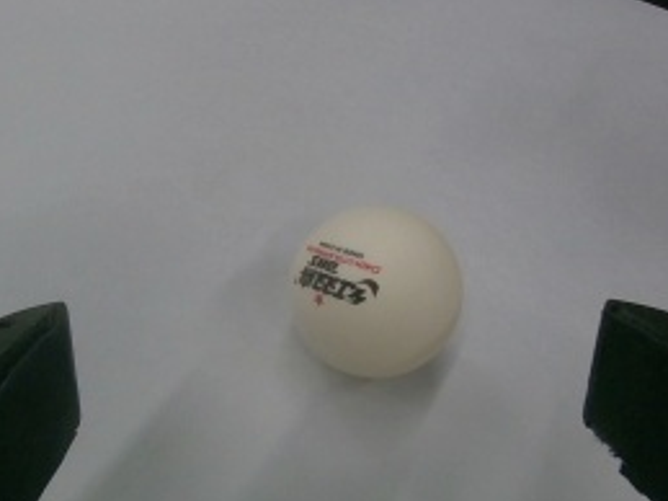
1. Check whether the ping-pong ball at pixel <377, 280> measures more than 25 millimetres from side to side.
yes
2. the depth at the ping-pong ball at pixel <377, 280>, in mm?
about 114 millimetres
